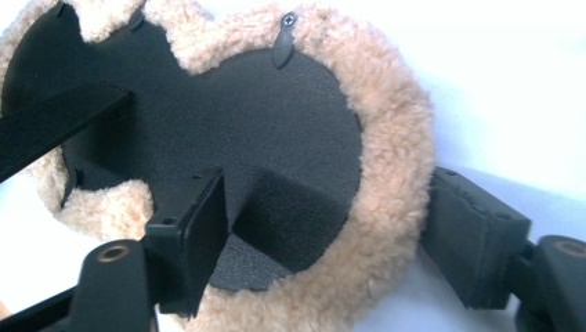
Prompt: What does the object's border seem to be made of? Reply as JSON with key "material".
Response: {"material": "fleece"}

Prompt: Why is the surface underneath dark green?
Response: It isn't; it's white.

Prompt: How far is the spot seen at 54,127 from me, looking through this camera? Roughly is fine.
Response: Maybe 11 cm.

Prompt: I'm checking: pixel 347,96 further than 5 cm from the camera? Reply YES or NO.
Response: YES

Prompt: Report the depth value at the fleece seen at 387,139. Roughly is fine.
Response: 8 cm from the camera.

Prompt: Given pixel 467,195 and pixel 565,38, return the one farther from the camera.
Response: I'd go with pixel 565,38.

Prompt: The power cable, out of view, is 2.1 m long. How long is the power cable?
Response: The power cable is 2.1 m long.

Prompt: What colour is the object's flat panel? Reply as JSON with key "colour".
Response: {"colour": "black"}

